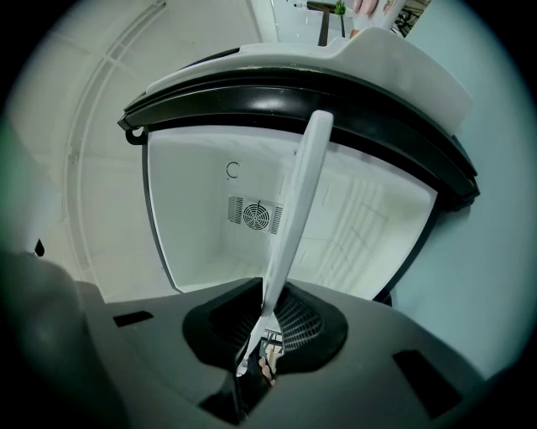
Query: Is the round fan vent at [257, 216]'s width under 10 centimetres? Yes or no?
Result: yes
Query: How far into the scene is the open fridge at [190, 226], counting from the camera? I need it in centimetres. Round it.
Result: approx. 29 centimetres
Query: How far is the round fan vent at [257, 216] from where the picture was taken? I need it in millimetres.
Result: approx. 366 millimetres
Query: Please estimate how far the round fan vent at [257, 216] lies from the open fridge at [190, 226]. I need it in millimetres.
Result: approx. 182 millimetres
